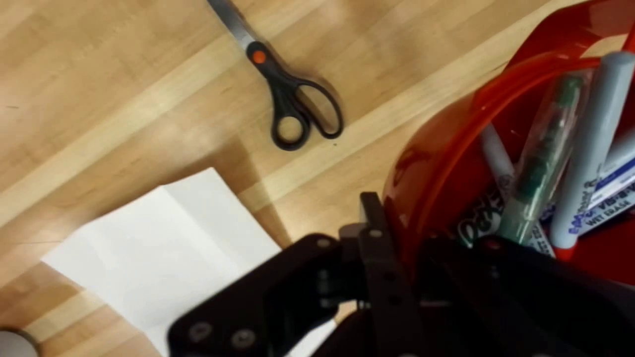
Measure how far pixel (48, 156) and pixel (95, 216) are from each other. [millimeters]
roughly 74 mm

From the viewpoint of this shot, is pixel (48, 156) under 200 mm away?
no

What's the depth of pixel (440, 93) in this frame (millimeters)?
roughly 350 mm

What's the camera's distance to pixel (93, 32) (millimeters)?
roughly 330 mm

